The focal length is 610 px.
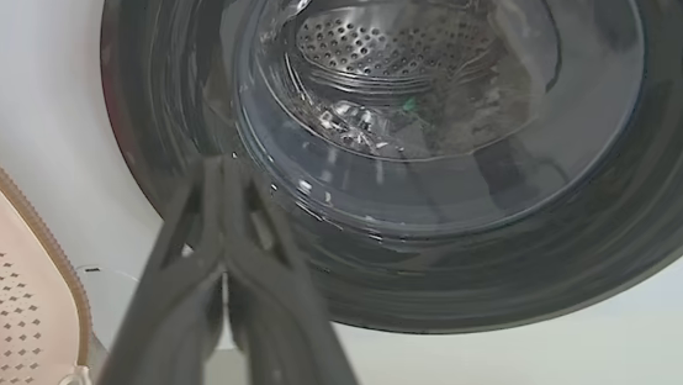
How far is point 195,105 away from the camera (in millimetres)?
467

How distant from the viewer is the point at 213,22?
1.401 ft

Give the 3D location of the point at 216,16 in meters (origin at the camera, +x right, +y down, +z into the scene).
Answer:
(-0.091, -0.128, 0.423)

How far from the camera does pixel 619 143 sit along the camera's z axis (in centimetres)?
49.5

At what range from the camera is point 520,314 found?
559 millimetres

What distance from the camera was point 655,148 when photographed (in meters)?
0.48

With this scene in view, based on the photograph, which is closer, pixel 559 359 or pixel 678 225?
pixel 678 225

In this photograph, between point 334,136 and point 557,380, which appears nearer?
point 334,136

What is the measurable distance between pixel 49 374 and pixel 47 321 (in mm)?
45

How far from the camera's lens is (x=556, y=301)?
21.65 inches

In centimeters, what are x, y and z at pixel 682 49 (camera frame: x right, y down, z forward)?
(22.8, -9.8, 44.1)

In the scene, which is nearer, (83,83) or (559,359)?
(83,83)

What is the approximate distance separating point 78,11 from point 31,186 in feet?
0.71

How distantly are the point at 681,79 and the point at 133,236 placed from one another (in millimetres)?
480

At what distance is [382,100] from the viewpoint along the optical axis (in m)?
0.52

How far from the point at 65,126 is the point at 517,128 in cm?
38.7

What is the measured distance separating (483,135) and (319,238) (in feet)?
0.54

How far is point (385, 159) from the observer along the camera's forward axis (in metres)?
0.55

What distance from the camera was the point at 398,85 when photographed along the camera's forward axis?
0.51m

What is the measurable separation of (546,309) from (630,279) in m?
0.07

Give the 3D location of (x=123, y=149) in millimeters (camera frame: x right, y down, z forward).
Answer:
(-181, -33, 485)
